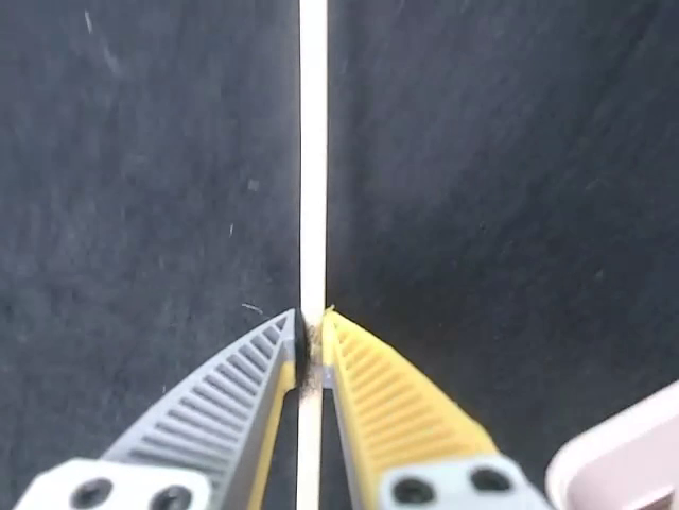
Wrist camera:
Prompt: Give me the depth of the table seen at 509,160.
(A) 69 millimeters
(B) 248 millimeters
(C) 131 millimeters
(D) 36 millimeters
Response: C

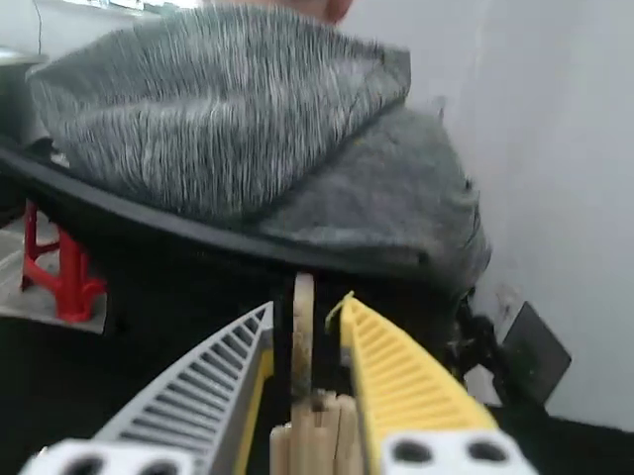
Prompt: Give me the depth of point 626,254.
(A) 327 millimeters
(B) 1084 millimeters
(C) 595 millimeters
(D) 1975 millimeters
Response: B

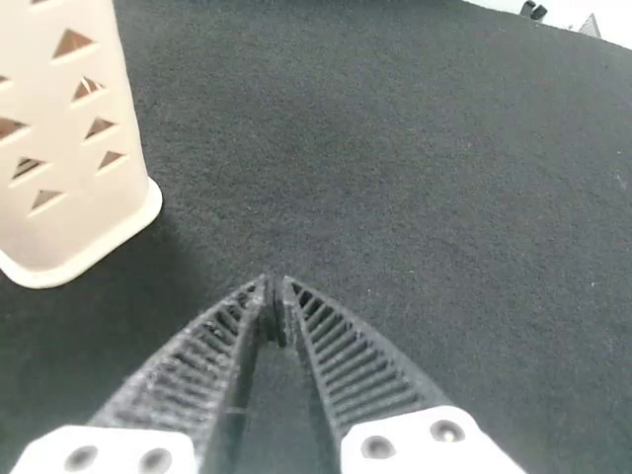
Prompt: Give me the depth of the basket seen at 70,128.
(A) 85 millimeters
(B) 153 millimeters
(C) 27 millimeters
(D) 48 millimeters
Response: B

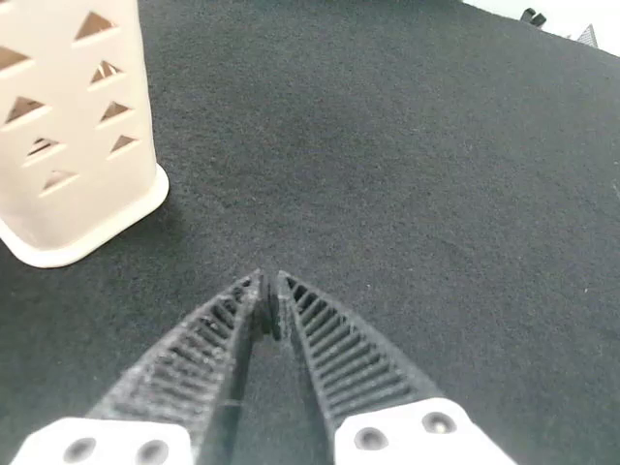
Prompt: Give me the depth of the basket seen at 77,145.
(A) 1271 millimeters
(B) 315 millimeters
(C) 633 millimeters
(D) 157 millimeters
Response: D

